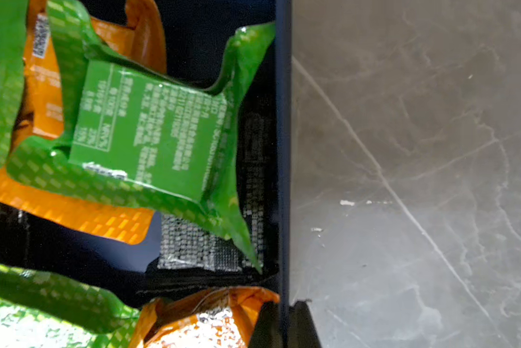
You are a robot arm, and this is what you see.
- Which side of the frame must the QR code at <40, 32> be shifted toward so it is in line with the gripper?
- Right
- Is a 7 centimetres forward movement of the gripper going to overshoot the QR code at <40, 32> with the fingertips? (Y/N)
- Y
